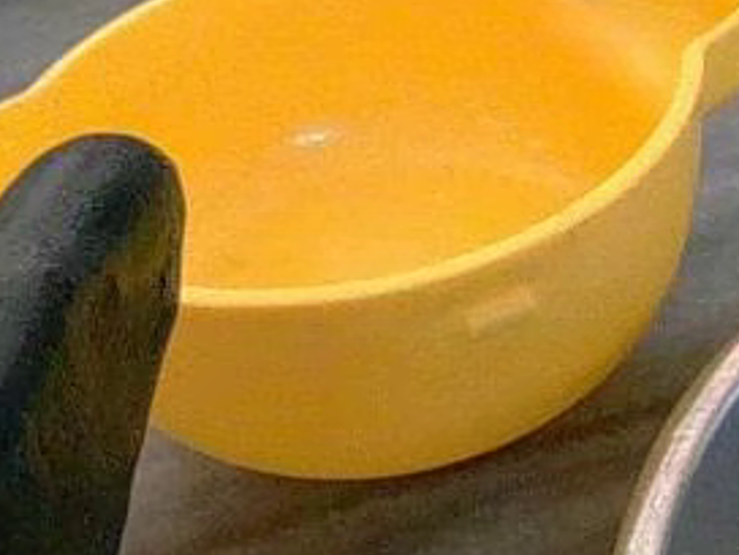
point (710, 91) depth value ... 14.7 centimeters
camera range to point (381, 349) ... 13.0 centimeters
distance from camera to point (590, 265) ... 13.2 centimeters
point (256, 523) depth estimate ... 17.1 centimeters
nearest to cam (point (85, 371)|point (523, 414)) ... Point (85, 371)
depth of point (221, 53) ... 20.7 centimeters
